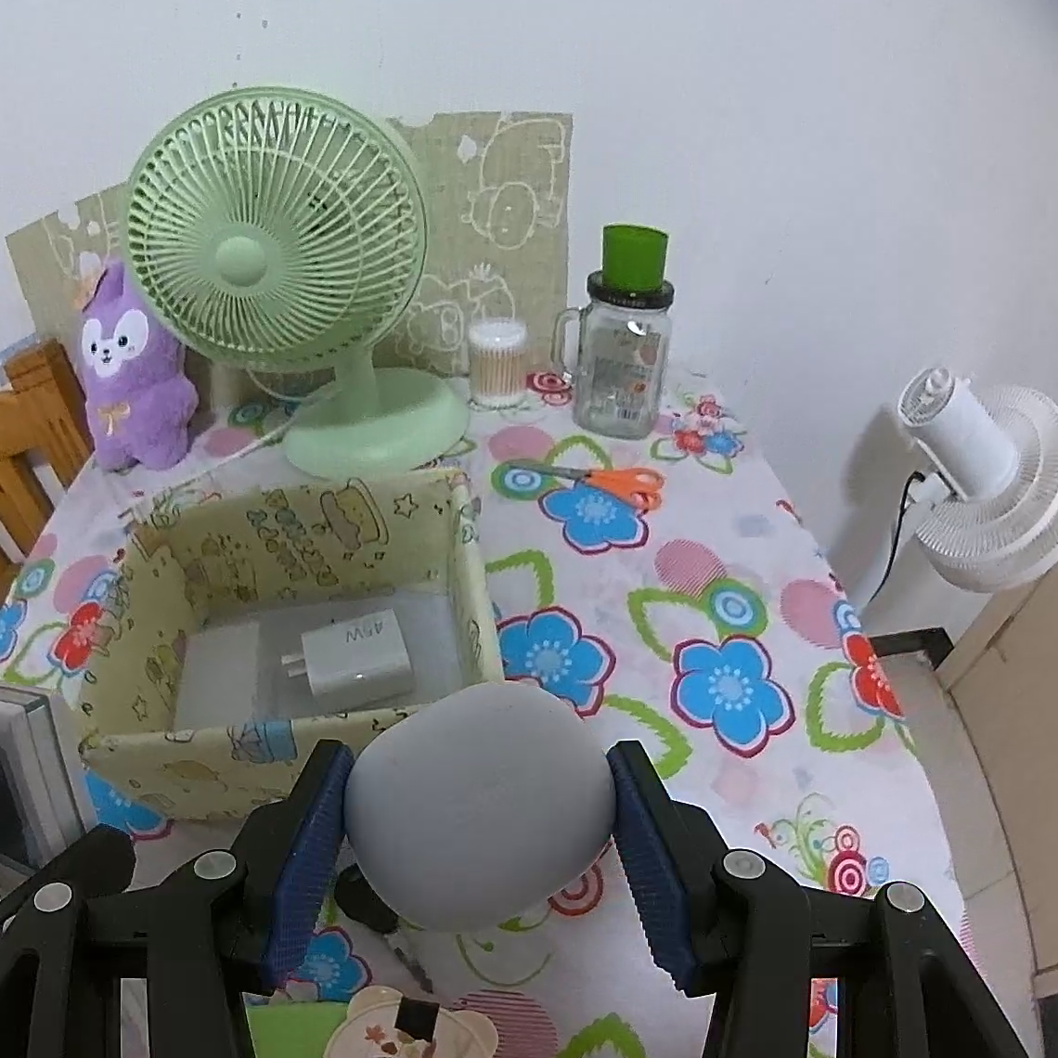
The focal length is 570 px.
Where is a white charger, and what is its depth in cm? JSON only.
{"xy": [355, 662], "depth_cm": 30.1}
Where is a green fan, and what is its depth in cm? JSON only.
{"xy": [274, 238], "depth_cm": 26.6}
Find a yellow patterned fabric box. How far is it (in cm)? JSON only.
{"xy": [212, 557], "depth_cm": 32.1}
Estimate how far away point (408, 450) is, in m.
0.469
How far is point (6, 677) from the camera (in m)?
0.343
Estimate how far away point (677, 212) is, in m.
0.443
